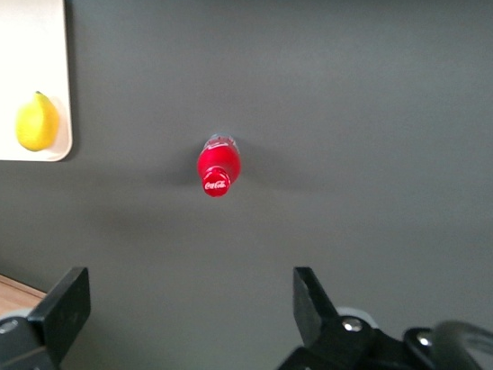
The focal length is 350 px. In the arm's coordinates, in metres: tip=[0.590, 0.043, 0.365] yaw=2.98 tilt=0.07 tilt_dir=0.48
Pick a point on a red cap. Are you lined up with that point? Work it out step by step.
Red cap: at (216, 180)
Going straight down, the gripper lands at: (210, 177)
Error right in the picture ≈ 0.006 m
Error up in the picture ≈ -0.003 m
Picture right, in the arm's axes = (cos(yaw), sin(yaw)) = (cos(2.98), sin(2.98)) = (-0.987, 0.161)
Picture up, in the arm's axes = (-sin(yaw), cos(yaw)) = (-0.161, -0.987)
Move = error right × picture right + error up × picture up = 0.006 × (-0.987, 0.161) + (-0.003) × (-0.161, -0.987) = (-0.005, 0.004) m
New position = tip + move = (0.590, 0.043) + (-0.005, 0.004) = (0.585, 0.047) m
Distance to move = √((-0.005)² + 0.004²) = 0.006 m
Lined up (within 0.02 m)? 0.006 < 0.02, so yes
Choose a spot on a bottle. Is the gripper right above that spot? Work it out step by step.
Bottle: at (218, 162)
Going straight down, the gripper lands at: (210, 177)
Error right in the picture ≈ 0.006 m
Error up in the picture ≈ 0.009 m
Picture right, in the arm's axes = (cos(yaw), sin(yaw)) = (cos(2.98), sin(2.98)) = (-0.987, 0.161)
Picture up, in the arm's axes = (-sin(yaw), cos(yaw)) = (-0.161, -0.987)
Move = error right × picture right + error up × picture up = 0.006 × (-0.987, 0.161) + 0.009 × (-0.161, -0.987) = (-0.007, -0.008) m
New position = tip + move = (0.590, 0.043) + (-0.007, -0.008) = (0.583, 0.035) m
Distance to move = √((-0.007)² + (-0.008)²) = 0.011 m
Lined up (within 0.02 m)? 0.011 < 0.02, so yes
